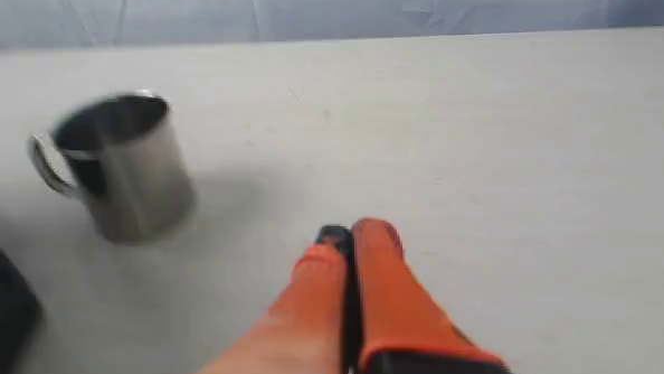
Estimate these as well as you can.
The mug, relative to the gripper: left side or right side?
(a) left
(b) right
(a)
Along the gripper's pointing direction, would the mug lie beyond a 6 inches advance?
(a) No
(b) Yes
(b)
